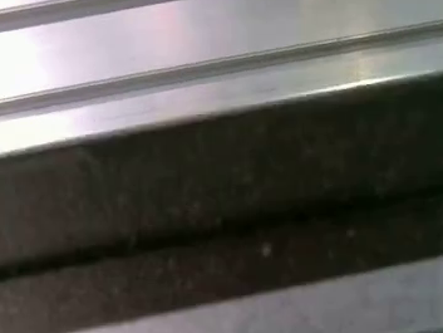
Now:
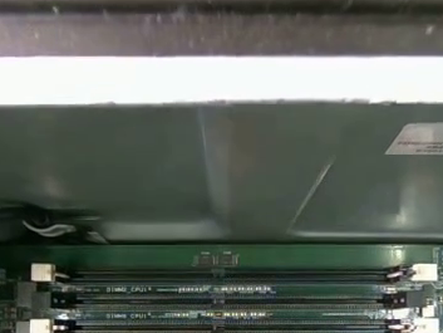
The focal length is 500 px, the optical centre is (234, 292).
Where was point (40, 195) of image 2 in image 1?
out of view
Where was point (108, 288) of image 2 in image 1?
out of view
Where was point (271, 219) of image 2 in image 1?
hidden
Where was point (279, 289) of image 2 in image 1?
out of view
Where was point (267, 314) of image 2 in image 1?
out of view
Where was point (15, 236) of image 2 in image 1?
out of view
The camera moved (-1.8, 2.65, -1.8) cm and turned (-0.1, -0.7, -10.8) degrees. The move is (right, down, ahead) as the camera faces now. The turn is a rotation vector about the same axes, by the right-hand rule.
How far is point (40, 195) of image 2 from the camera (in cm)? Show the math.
Match in image 1: out of view, so can't triangulate
Depth by eye ≈ 14.8 cm
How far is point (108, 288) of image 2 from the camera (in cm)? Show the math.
Match in image 1: out of view, so can't triangulate
Depth by eye ≈ 19.9 cm
